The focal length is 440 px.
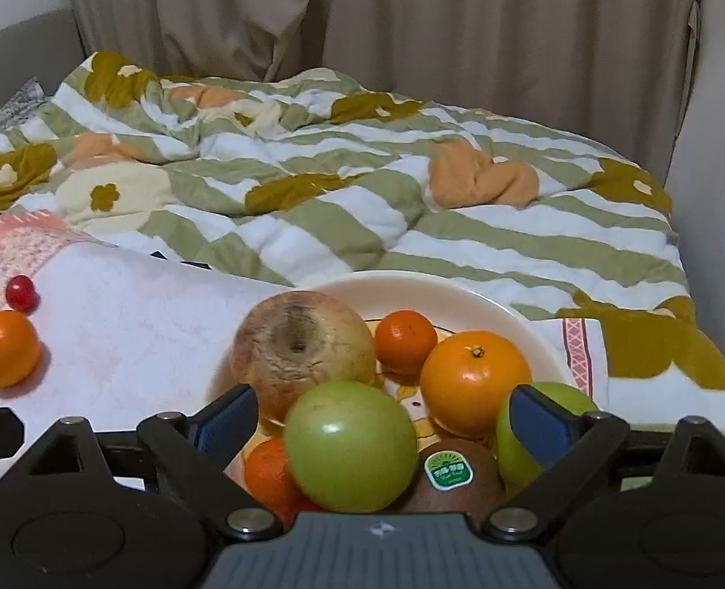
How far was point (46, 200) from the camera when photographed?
2.453 ft

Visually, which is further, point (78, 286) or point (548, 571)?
point (78, 286)

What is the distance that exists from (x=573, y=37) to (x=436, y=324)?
115.4 centimetres

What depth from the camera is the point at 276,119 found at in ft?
3.331

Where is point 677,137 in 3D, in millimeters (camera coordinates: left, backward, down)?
(-849, -938, -422)

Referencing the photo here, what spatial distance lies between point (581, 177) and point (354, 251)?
524 mm

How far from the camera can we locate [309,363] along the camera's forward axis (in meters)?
0.201

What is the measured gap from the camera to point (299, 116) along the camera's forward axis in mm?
1028

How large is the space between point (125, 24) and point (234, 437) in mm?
1764

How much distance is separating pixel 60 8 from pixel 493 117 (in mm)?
1650

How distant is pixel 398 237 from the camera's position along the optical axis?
700mm

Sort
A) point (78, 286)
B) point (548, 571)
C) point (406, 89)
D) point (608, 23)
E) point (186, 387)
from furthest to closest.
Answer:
point (406, 89) > point (608, 23) > point (78, 286) > point (186, 387) > point (548, 571)

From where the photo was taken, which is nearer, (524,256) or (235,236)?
(235,236)

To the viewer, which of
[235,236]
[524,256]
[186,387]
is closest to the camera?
[186,387]

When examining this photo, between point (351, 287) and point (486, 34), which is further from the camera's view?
point (486, 34)

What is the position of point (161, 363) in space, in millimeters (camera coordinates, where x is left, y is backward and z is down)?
(133, -273, 46)

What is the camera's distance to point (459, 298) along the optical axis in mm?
277

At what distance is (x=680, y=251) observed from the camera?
2.943 feet

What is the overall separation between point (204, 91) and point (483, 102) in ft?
2.617

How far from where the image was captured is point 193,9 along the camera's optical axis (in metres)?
1.153

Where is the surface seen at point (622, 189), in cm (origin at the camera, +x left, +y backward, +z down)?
(-53.6, -80.1, -21.5)

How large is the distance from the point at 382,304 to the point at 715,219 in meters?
0.877

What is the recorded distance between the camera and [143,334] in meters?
0.291
